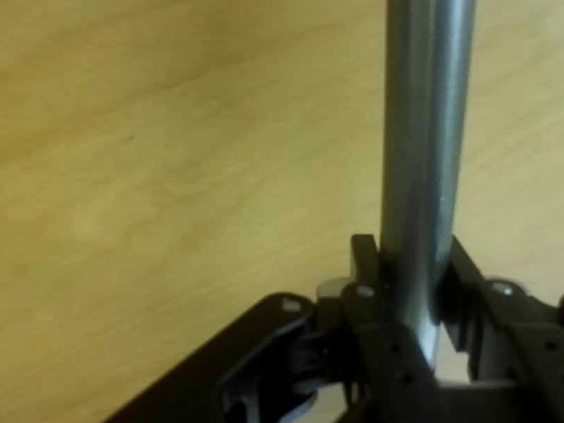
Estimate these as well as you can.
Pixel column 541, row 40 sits 6.9 in from the camera.
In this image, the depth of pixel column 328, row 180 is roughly 7.6 in.
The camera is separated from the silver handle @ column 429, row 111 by 4.6 in.
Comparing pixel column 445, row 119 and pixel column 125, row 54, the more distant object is pixel column 125, row 54.
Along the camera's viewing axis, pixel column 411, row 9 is 4.3 in out.
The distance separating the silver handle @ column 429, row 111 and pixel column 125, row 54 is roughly 3.9 in.
